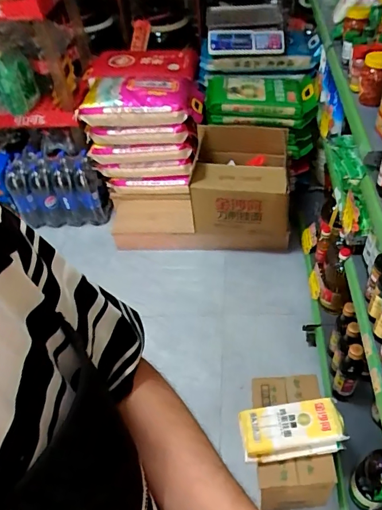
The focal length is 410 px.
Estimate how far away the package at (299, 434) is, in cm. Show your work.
Edge pixels: (241, 439), (343, 423)
Actual size ≈ 28.2 cm
Size in pixels = √((343 − 241)² + (439 − 423)²) = 103 px
Distance from the camera = focal length × actual size ÷ size in pixels = 410 × 28.2 ÷ 103 = 112.3 cm
